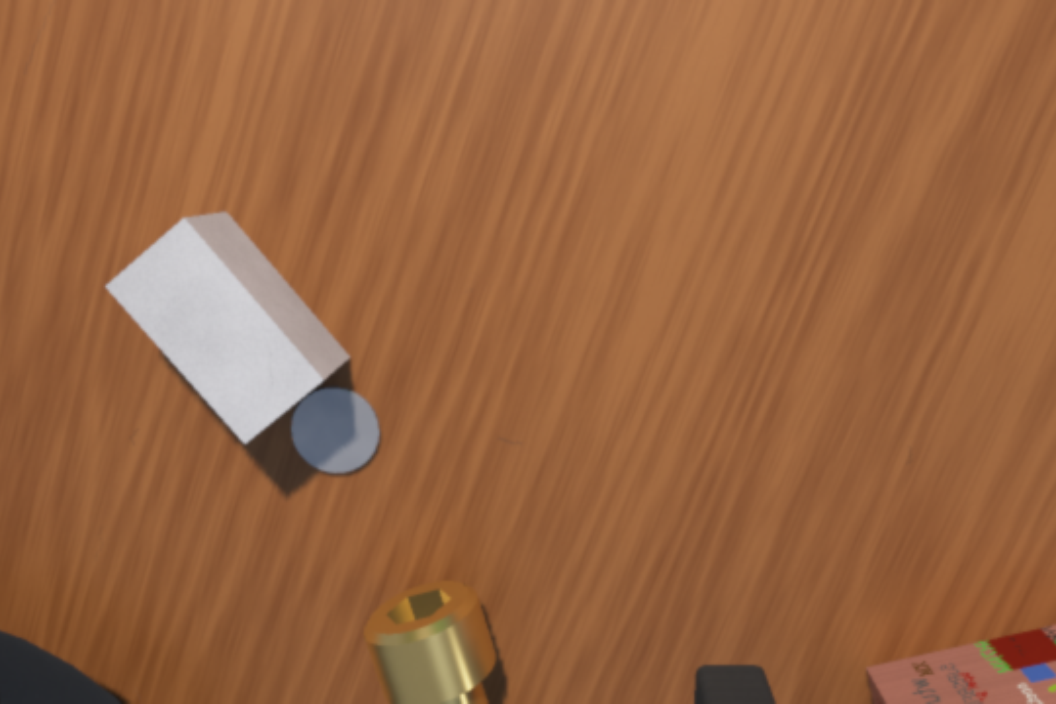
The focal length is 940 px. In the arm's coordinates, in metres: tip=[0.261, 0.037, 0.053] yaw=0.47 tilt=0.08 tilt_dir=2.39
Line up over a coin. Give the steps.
Coin: pixel (335, 429)
Where the gripper would land: (457, 443)
Offset right in the image ≈ -0.033 m
Offset up in the image ≈ 0.004 m
Image right, in the arm's axes = (cos(yaw), sin(yaw)) = (cos(0.47), sin(0.47)) = (0.892, 0.453)
Image up, in the arm's axes = (-sin(yaw), cos(yaw)) = (-0.453, 0.892)
Move = offset right × image right + offset up × image up = -0.033 × (0.892, 0.453) + 0.004 × (-0.453, 0.892) = (-0.031, -0.011) m
Target = tip + move = (0.261, 0.037) + (-0.031, -0.011) = (0.230, 0.026) m
Length of the move = √((-0.031)² + (-0.011)²) = 0.033 m
Lined up before moving (within 0.02 m)? 0.033 ≥ 0.02, so no
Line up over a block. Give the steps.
Block: pixel (227, 321)
Where the gripper would land: (457, 443)
Offset right in the image ≈ -0.050 m
Offset up in the image ≈ 0.038 m
Image right, in the arm's axes = (cos(yaw), sin(yaw)) = (cos(0.47), sin(0.47)) = (0.892, 0.453)
Image up, in the arm's axes = (-sin(yaw), cos(yaw)) = (-0.453, 0.892)
Move = offset right × image right + offset up × image up = -0.050 × (0.892, 0.453) + 0.038 × (-0.453, 0.892) = (-0.062, 0.011) m
Target = tip + move = (0.261, 0.037) + (-0.062, 0.011) = (0.199, 0.048) m
Length of the move = √((-0.062)² + 0.011²) = 0.063 m
Lined up before moving (within 0.02 m)? 0.063 ≥ 0.02, so no
